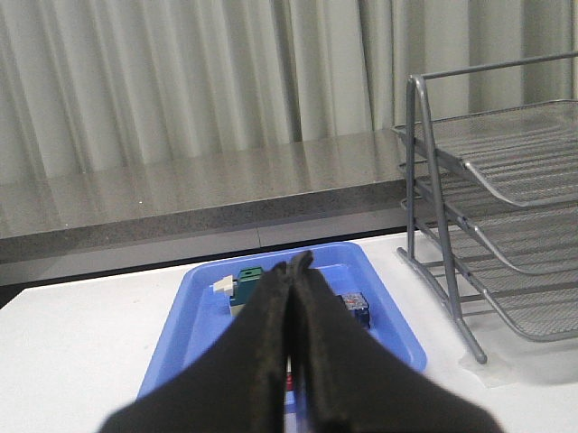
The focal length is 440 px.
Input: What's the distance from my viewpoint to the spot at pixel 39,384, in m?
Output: 0.498
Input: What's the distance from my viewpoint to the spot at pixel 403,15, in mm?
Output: 1218
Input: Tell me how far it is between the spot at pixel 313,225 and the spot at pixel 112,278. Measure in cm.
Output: 35.4
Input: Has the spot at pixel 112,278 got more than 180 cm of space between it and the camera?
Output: No.
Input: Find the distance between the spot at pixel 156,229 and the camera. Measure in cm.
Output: 75.5
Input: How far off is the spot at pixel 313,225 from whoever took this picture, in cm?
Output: 76.4
